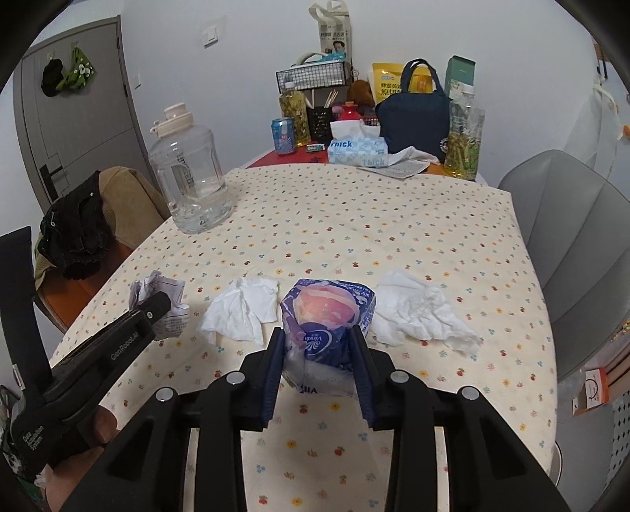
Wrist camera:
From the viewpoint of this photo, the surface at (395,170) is 19.6 inches away.
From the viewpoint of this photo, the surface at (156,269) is 13.1 inches away.
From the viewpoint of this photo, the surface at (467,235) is 12.2 inches away.
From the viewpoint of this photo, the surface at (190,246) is 14.4 inches away.
